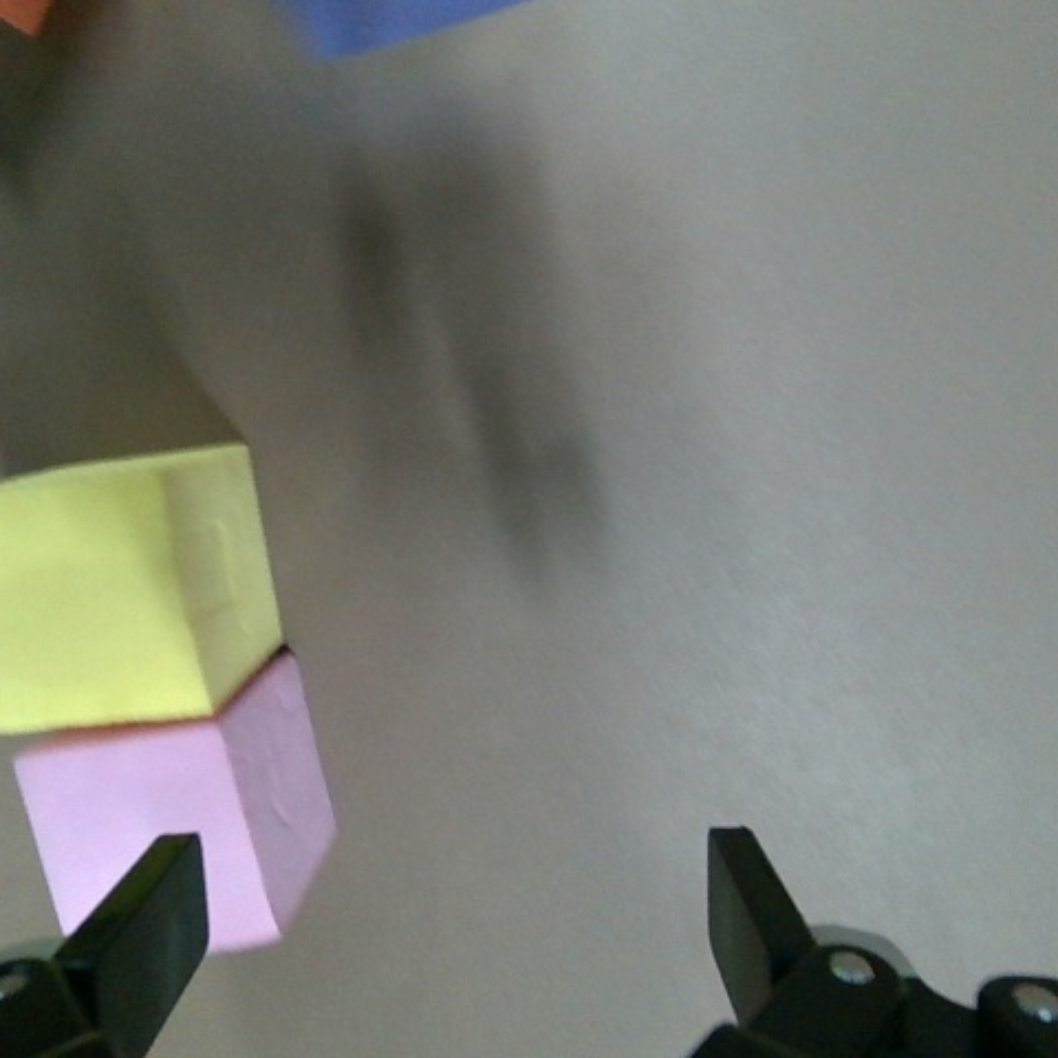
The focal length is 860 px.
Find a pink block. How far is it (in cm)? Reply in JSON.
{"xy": [236, 776], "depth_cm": 22.0}
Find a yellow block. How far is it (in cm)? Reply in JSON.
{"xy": [115, 583], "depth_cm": 21.0}
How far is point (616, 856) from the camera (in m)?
0.281
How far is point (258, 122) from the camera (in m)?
0.245
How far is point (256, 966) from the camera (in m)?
0.295
